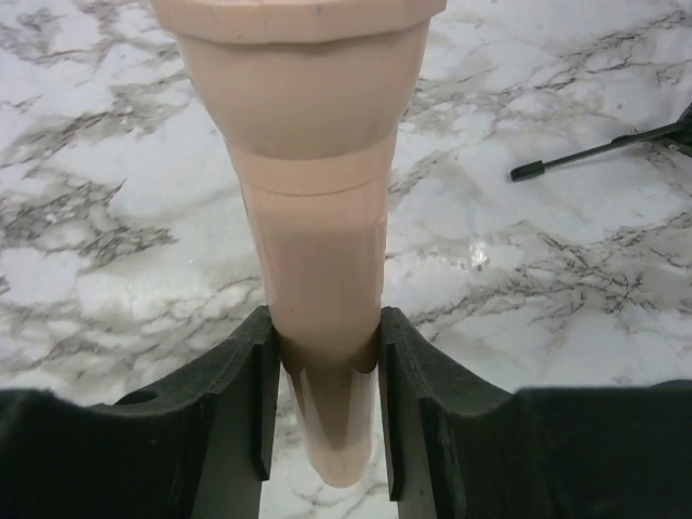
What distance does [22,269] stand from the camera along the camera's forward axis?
29.7 cm

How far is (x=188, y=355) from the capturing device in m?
0.29

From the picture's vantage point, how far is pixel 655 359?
292 mm

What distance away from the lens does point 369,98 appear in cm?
6.5

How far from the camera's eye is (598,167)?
0.991ft

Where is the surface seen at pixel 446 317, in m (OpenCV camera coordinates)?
(0.067, 0.038, 0.294)

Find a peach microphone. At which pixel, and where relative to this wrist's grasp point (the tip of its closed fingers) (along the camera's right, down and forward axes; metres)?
[324,216], offset (0.001, -0.028, -0.068)

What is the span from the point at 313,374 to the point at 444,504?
0.07 metres

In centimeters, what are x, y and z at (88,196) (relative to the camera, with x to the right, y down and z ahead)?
(-18.6, -4.7, 30.1)

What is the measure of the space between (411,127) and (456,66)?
57 millimetres

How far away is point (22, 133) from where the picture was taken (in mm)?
304

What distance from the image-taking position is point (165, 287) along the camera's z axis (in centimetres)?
29.6

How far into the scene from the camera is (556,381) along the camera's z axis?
29.1 cm

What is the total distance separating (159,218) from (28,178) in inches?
3.96

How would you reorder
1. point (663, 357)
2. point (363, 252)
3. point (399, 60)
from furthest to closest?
point (663, 357) > point (363, 252) > point (399, 60)

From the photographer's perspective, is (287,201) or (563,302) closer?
(287,201)

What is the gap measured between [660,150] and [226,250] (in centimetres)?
31.9
